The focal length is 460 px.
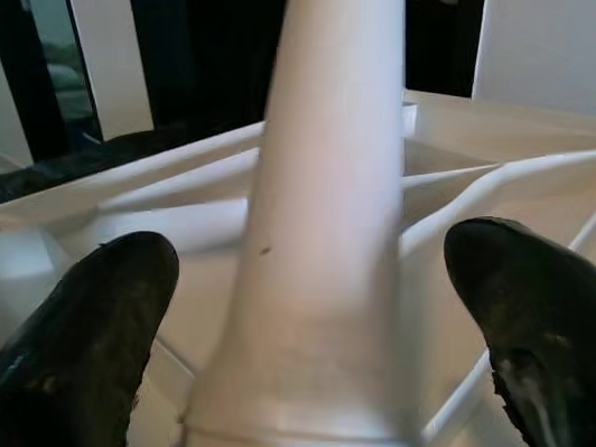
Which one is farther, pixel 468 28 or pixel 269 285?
pixel 468 28

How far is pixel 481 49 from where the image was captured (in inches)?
24.62

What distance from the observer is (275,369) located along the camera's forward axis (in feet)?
0.27

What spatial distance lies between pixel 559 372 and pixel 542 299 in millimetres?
11

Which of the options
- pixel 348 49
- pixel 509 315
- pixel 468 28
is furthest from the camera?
pixel 468 28

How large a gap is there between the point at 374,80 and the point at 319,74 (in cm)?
1.4

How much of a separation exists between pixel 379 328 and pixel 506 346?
0.077 ft

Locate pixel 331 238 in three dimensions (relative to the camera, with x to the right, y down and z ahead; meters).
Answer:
(0.007, 0.003, 0.096)

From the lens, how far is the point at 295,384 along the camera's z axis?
0.08 m

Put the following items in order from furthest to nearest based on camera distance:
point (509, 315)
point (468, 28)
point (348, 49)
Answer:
1. point (468, 28)
2. point (348, 49)
3. point (509, 315)

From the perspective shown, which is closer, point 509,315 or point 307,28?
point 509,315

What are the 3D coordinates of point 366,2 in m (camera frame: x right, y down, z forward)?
(0.019, -0.061, 0.121)

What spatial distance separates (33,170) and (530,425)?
518 mm

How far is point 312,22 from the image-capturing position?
116 millimetres

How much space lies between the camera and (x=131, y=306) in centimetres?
7.6

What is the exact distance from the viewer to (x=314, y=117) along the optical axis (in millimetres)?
107

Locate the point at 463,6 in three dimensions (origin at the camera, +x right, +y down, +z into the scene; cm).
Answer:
(23.0, -30.3, 62.1)

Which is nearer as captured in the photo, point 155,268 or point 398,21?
point 155,268

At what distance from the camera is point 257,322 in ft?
0.30

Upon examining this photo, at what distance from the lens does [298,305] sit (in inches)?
3.52

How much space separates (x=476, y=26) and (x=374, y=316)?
2.113ft

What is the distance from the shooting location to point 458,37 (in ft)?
2.09
